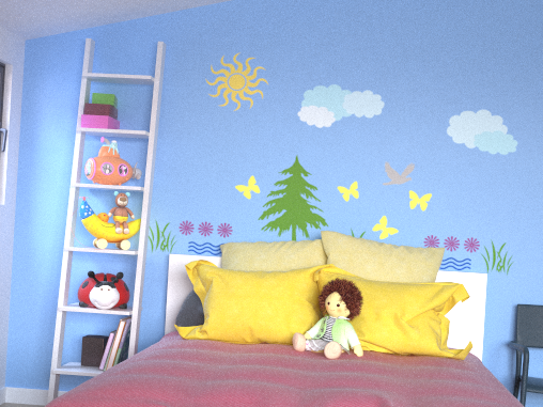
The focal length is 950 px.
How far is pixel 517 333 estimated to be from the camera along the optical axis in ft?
14.7

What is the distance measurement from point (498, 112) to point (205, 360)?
6.68ft

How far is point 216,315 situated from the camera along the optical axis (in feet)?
13.2

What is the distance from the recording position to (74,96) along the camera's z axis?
4809 mm

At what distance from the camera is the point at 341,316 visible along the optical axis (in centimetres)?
383

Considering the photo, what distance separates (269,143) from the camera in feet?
15.5

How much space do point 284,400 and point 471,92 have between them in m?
2.34

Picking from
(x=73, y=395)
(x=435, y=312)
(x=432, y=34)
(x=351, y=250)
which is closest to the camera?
(x=73, y=395)

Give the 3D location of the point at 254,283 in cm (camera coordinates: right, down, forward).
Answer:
(-7, 34, 405)

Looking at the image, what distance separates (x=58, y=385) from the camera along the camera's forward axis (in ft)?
14.7

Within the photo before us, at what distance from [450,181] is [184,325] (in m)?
1.47

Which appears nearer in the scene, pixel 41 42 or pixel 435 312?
pixel 435 312

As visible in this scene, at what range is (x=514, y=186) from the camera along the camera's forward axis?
15.1ft

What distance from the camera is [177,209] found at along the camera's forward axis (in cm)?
475

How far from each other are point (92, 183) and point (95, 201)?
0.09 metres

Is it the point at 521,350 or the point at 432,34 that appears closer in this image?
the point at 521,350

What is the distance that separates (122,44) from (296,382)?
234cm

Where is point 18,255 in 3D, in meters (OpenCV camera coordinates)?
(-1.29, 0.27, 4.81)

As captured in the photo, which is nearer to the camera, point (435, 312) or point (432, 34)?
point (435, 312)

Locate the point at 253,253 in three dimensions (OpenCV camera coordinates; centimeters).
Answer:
(-8, 24, 444)

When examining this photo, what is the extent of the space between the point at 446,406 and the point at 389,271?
152cm

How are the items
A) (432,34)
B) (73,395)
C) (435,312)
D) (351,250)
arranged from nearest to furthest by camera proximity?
(73,395) < (435,312) < (351,250) < (432,34)

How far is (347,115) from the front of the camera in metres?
4.68
